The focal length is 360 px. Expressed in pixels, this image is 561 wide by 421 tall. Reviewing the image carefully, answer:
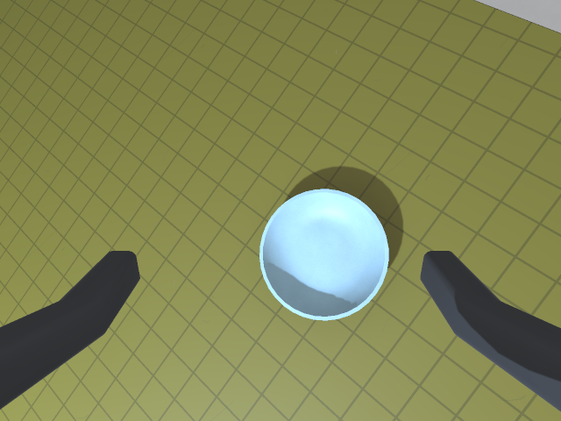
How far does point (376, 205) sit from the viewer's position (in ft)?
1.034

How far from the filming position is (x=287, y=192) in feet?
1.121

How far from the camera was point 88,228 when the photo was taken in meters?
0.404

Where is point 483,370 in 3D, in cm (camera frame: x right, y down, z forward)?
(15.1, 11.9, 27.2)

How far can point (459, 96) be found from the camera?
1.017 feet

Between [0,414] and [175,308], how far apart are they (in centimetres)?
24.2

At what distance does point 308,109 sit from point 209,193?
0.127 m

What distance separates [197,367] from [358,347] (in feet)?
0.491

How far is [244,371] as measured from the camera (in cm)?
32.5

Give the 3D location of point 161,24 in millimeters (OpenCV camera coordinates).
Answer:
(-138, -216, 423)

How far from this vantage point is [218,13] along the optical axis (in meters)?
0.401

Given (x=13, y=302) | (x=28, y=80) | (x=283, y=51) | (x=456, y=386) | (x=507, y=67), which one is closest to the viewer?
(x=456, y=386)

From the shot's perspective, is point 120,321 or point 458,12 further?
point 120,321

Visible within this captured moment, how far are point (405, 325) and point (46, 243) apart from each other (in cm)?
39.4

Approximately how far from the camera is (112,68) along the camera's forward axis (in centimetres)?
43.4

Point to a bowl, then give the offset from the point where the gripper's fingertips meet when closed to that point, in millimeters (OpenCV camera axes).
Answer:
(323,254), offset (38, 20, 196)

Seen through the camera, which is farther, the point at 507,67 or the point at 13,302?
the point at 13,302

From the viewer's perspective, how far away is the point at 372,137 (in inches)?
12.85
